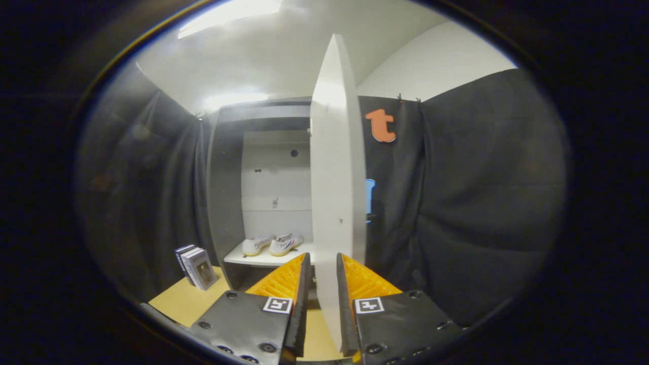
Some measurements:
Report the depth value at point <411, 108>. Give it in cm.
about 94.4 cm
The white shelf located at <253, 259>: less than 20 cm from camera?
no
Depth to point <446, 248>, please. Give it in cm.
about 70.5 cm
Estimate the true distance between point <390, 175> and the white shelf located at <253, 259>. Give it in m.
about 0.886 m
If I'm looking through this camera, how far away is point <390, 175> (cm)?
about 97.1 cm
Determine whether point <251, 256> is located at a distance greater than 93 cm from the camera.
no
